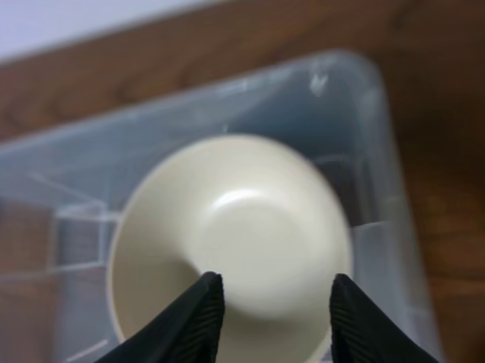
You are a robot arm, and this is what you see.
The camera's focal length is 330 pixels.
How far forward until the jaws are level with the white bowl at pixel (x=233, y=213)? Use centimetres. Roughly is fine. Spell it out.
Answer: sixteen centimetres
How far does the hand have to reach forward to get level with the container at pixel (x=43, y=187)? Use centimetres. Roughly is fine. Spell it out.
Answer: nineteen centimetres
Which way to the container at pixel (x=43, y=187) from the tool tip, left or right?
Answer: left
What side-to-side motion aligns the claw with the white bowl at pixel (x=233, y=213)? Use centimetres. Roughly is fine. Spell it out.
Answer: left by three centimetres
